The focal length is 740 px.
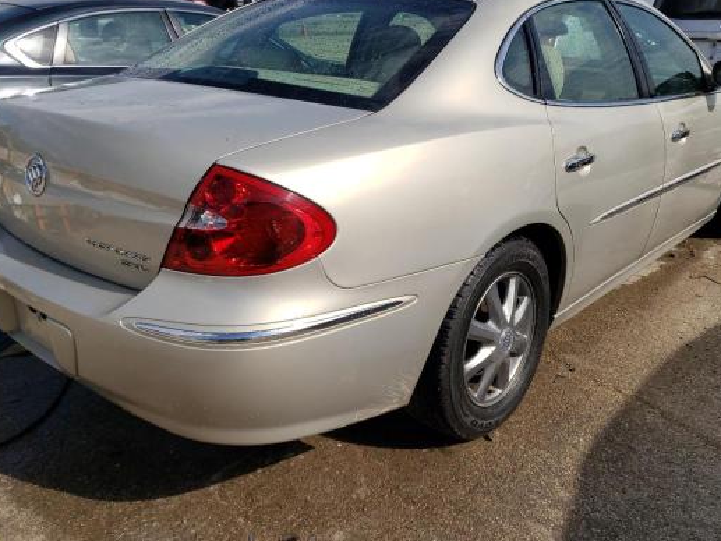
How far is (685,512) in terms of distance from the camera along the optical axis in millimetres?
2263

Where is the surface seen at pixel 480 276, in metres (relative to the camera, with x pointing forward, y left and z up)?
(2.24, -0.36, -0.02)

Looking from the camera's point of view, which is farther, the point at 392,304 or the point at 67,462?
the point at 67,462

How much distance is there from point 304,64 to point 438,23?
47cm

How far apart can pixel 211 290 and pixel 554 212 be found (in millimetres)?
1261

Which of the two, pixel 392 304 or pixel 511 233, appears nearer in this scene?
pixel 392 304

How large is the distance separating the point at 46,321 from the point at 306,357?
0.78 meters

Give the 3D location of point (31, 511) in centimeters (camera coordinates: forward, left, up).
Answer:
(223, 98, -72)

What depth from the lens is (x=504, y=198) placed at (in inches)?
89.1

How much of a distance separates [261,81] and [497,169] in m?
0.82

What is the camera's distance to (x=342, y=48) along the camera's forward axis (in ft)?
8.41

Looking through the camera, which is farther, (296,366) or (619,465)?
(619,465)

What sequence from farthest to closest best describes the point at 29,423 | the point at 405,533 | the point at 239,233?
the point at 29,423 → the point at 405,533 → the point at 239,233

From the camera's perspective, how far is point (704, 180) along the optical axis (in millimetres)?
3766

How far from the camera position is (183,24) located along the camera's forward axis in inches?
209

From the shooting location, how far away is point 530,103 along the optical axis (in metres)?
2.49

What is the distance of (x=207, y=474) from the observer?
7.87ft

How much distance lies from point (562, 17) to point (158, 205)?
1811mm

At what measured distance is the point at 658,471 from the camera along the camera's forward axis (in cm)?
245

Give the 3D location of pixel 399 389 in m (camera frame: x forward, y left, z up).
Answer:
(2.17, -0.11, -0.35)

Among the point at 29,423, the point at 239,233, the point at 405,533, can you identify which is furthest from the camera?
the point at 29,423

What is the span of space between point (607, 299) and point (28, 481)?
9.18 ft

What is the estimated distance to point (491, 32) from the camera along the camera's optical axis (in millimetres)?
2445
